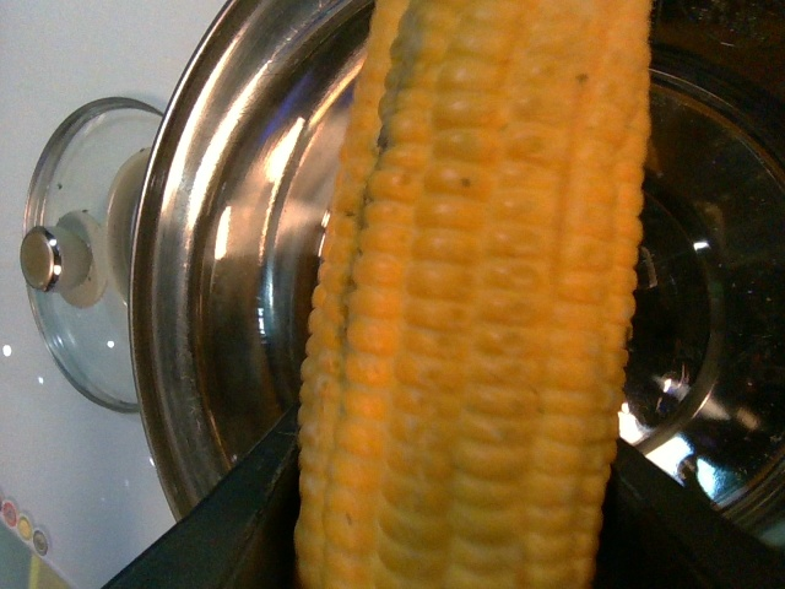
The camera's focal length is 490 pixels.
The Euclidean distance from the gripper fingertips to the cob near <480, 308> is 4.4 centimetres.
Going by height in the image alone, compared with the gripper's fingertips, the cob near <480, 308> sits higher.
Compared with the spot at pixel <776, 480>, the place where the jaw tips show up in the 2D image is higher.
